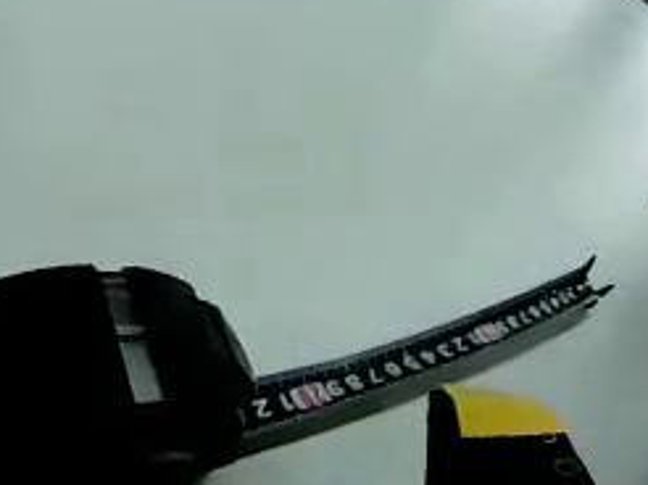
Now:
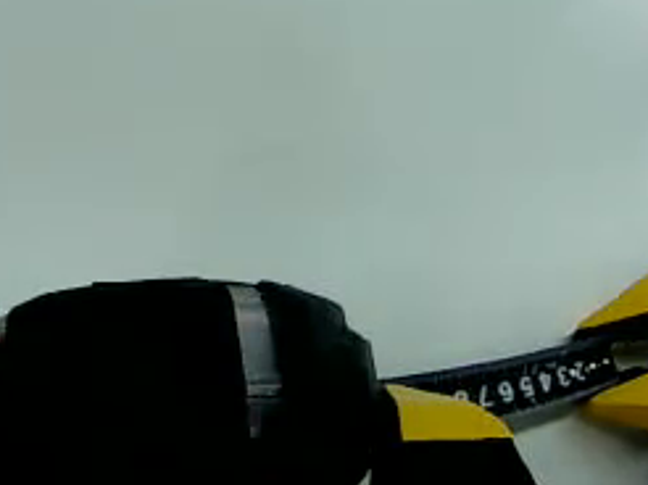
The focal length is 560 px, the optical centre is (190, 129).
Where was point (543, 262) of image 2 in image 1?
[417, 277]
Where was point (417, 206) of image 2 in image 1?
[286, 247]
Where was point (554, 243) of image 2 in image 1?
[425, 260]
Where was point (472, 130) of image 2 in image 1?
[330, 176]
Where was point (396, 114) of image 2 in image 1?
[256, 173]
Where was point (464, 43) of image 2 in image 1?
[316, 104]
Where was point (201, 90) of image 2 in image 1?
[79, 174]
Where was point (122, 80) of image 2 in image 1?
[9, 172]
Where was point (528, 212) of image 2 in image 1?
[394, 237]
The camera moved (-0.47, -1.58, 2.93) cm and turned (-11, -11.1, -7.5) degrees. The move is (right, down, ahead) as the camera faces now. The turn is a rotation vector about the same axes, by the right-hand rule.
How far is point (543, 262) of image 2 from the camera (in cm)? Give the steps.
Match in image 1: (417, 277)
Lens distortion: too large to triangulate
Depth by eye: about 19.8 cm
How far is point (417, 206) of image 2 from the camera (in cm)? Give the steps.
Match in image 1: (286, 247)
Lens distortion: too large to triangulate
Depth by eye: about 20.2 cm
